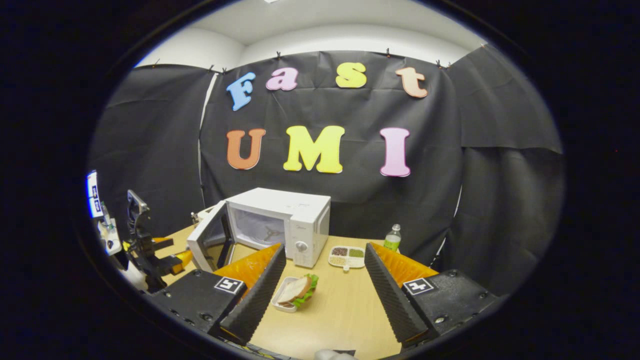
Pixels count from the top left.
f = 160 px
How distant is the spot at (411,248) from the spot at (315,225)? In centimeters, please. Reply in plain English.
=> Measured point to point, the spot at (315,225) and the spot at (411,248) are 76.1cm apart.
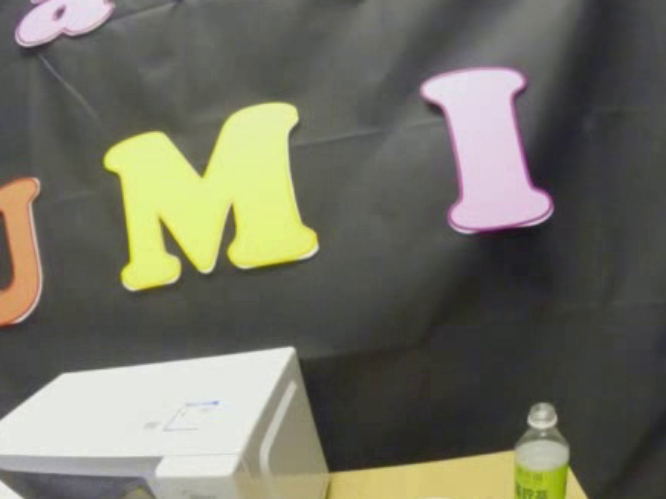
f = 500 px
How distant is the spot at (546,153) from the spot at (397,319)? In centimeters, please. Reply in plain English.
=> Measured point to point, the spot at (397,319) and the spot at (546,153) are 39.7cm apart.
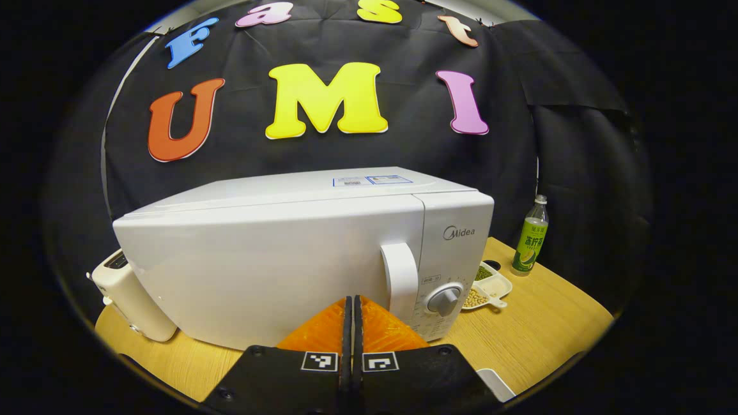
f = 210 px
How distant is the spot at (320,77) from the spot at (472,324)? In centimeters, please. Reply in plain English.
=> Measured point to point, the spot at (472,324) and the spot at (320,77) are 78.2cm apart.
